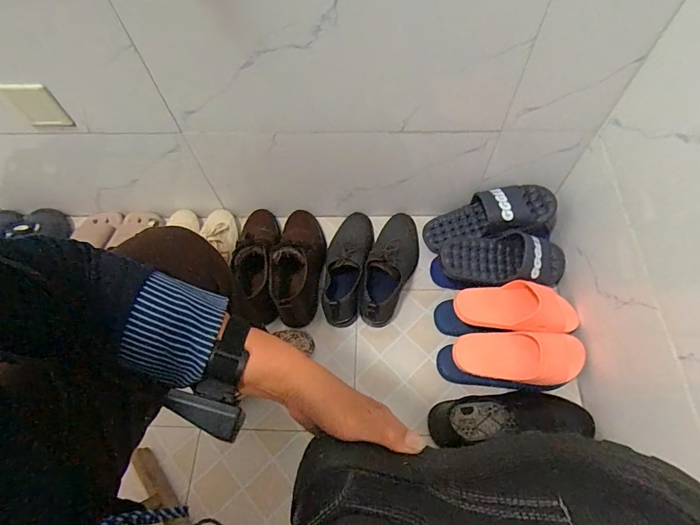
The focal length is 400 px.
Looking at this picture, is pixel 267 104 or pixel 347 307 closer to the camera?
pixel 267 104

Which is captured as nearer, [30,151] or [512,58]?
[512,58]

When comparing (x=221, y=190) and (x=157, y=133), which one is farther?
(x=221, y=190)

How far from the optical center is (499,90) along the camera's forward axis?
2.159ft

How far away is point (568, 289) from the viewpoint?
82.9 centimetres

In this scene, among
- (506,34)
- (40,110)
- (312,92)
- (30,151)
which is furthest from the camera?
(30,151)

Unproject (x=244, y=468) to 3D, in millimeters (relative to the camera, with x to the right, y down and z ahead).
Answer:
(-197, 386, 754)

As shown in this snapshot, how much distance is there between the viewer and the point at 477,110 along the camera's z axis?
0.696 m

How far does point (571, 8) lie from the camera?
1.751 feet

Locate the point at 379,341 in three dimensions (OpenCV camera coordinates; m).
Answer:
(0.063, 0.167, 0.849)

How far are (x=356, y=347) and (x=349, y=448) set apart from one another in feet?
1.721

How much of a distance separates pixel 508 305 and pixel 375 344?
27.5 cm

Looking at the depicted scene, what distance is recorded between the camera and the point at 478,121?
719 millimetres

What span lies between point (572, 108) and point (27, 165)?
43.34 inches

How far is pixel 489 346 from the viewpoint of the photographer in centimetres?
71.5

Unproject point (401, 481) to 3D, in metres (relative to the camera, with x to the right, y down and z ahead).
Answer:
(0.037, 0.156, 0.286)

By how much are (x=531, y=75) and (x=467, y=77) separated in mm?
98

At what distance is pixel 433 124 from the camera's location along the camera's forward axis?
72.8 cm

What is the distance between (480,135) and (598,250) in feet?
1.038

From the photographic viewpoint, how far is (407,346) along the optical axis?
33.09 inches

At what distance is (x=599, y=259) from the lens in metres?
0.769

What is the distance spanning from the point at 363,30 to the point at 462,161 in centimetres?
33.8

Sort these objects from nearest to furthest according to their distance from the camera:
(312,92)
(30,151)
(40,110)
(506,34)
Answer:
(506,34), (312,92), (40,110), (30,151)
